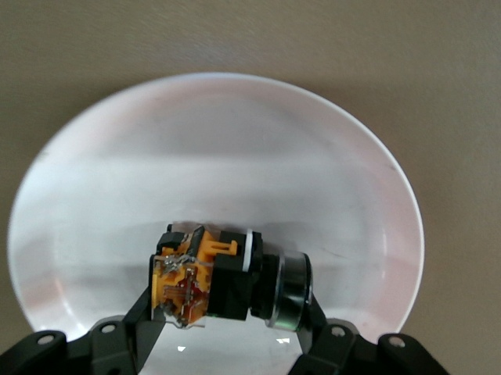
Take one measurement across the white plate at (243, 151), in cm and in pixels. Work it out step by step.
Physical size ≈ 16.9 cm
Edge pixels: (14, 205), (417, 207)
Size in the image = sqrt((417 - 14)^2 + (207 - 205)^2) = 403 px
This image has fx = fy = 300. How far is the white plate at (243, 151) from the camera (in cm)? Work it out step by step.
Distance from the camera = focal length * physical size / size in the image = 300 * 16.9 / 403 = 12.6 cm
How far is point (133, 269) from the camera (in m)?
0.151
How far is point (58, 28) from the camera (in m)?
0.115
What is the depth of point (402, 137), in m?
0.136
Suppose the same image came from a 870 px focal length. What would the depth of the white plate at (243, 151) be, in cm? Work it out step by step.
Distance from the camera = focal length * physical size / size in the image = 870 * 16.9 / 403 = 36.5 cm
